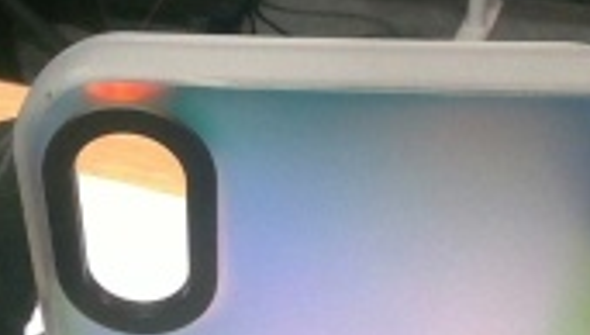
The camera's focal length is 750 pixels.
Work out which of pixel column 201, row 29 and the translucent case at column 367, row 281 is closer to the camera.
the translucent case at column 367, row 281
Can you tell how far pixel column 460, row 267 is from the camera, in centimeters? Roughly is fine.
8 cm
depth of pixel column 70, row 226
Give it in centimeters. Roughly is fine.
8 cm
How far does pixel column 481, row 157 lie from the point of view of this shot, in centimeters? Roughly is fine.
7 cm
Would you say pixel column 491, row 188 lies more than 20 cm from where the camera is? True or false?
false
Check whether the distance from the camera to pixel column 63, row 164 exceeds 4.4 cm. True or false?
true
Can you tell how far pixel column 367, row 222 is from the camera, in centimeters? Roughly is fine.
8 cm
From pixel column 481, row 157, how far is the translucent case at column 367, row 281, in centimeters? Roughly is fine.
2 cm
